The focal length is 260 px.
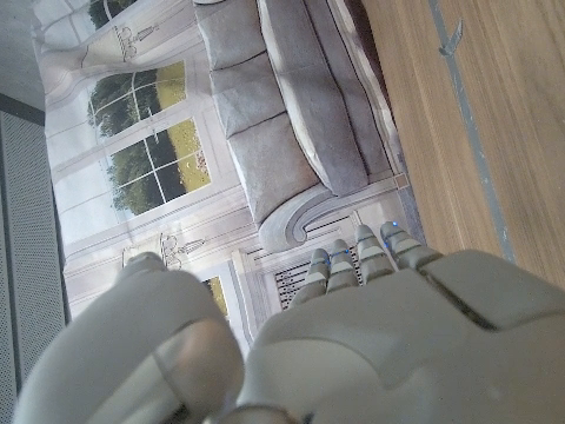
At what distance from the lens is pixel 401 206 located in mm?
524

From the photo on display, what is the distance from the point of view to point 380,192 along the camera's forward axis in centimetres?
53.7

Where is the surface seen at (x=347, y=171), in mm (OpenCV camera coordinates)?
(140, -79, 551)

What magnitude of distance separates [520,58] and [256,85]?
528 millimetres

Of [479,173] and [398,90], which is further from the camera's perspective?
[398,90]

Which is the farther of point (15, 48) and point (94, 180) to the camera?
point (15, 48)

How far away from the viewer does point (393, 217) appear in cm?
52.4

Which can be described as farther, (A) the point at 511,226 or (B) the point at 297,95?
(B) the point at 297,95

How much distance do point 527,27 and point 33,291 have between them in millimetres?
1682

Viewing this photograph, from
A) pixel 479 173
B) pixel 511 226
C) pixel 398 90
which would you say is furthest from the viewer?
pixel 398 90

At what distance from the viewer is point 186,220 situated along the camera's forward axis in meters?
0.639

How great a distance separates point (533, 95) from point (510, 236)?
0.115 m

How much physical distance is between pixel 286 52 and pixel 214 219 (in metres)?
0.405

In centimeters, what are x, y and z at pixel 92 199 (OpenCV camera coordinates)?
(-47.9, -2.8, 69.2)

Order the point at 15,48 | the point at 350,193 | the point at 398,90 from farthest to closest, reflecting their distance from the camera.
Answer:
the point at 15,48 → the point at 350,193 → the point at 398,90

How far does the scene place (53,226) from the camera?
134.7cm

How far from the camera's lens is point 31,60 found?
3.978 feet

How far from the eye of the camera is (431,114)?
345 millimetres

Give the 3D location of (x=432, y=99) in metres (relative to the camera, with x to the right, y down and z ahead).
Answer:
(0.195, -0.134, 0.333)

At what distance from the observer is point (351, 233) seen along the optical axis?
1.789ft

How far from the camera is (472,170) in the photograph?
26.9 centimetres

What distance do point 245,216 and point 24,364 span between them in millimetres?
1226

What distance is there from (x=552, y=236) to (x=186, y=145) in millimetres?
645
